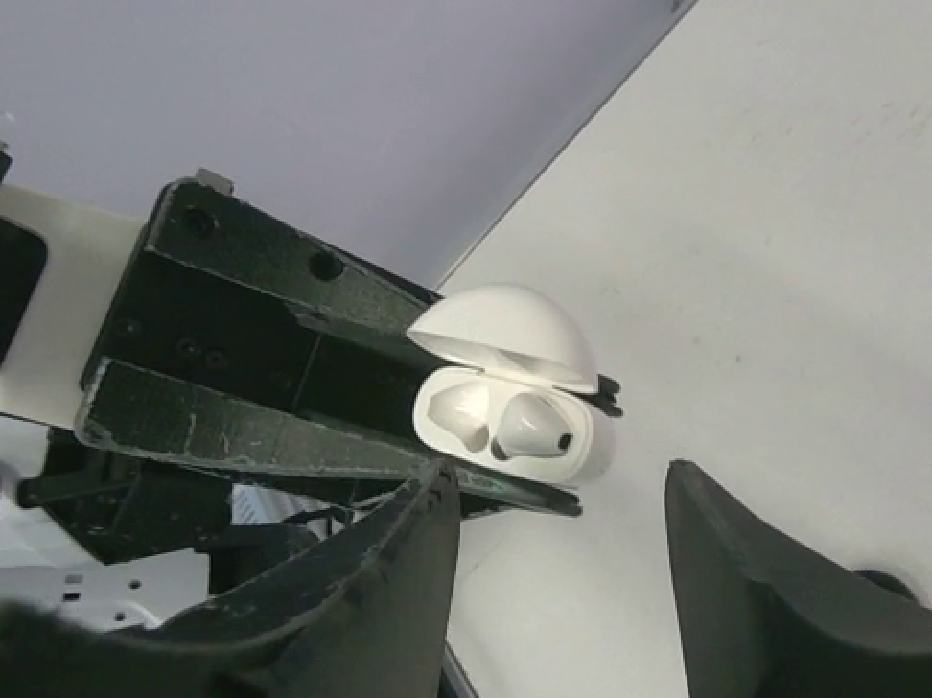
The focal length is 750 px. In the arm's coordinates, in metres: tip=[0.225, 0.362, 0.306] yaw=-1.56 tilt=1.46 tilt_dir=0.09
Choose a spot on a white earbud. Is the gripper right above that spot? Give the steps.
White earbud: pixel (532, 430)
Going straight down, the gripper lands at: (879, 693)
Offset right in the image ≈ -0.008 m
Offset up in the image ≈ 0.013 m
Image right, in the arm's axes = (cos(yaw), sin(yaw)) = (cos(-1.56), sin(-1.56)) = (0.011, -1.000)
Image up, in the arm's axes = (-sin(yaw), cos(yaw)) = (1.000, 0.011)
Move = offset right × image right + offset up × image up = -0.008 × (0.011, -1.000) + 0.013 × (1.000, 0.011) = (0.013, 0.008) m
New position = tip + move = (0.225, 0.362) + (0.013, 0.008) = (0.238, 0.370) m
Distance to move = √(0.013² + 0.008²) = 0.015 m
Lined up (within 0.02 m)? 0.015 < 0.02, so yes
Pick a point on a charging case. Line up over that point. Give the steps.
Charging case: pixel (511, 340)
Going straight down, the gripper lands at: (879, 693)
Offset right in the image ≈ -0.006 m
Offset up in the image ≈ 0.028 m
Image right, in the arm's axes = (cos(yaw), sin(yaw)) = (cos(-1.56), sin(-1.56)) = (0.011, -1.000)
Image up, in the arm's axes = (-sin(yaw), cos(yaw)) = (1.000, 0.011)
Move = offset right × image right + offset up × image up = -0.006 × (0.011, -1.000) + 0.028 × (1.000, 0.011) = (0.028, 0.006) m
New position = tip + move = (0.225, 0.362) + (0.028, 0.006) = (0.253, 0.368) m
Distance to move = √(0.028² + 0.006²) = 0.029 m
Lined up before the move (within 0.02 m)? 0.029 ≥ 0.02, so no
